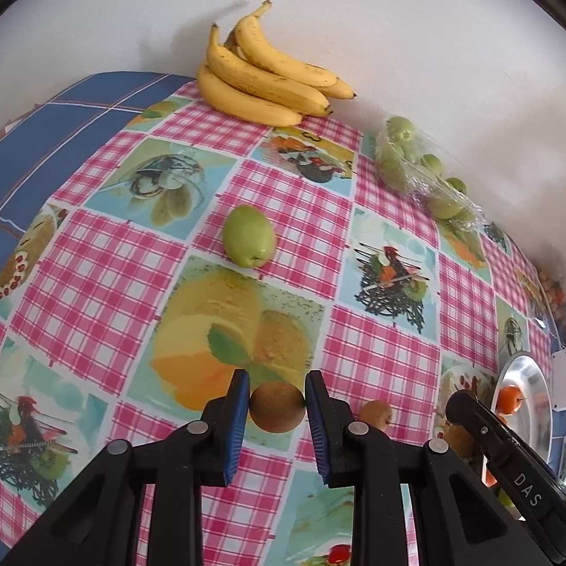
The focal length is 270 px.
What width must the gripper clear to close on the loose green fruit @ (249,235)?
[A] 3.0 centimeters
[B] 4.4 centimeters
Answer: [B] 4.4 centimeters
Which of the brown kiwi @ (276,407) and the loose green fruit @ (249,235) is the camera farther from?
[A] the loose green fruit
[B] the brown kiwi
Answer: [A] the loose green fruit
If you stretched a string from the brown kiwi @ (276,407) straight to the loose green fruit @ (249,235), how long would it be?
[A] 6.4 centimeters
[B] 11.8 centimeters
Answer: [B] 11.8 centimeters
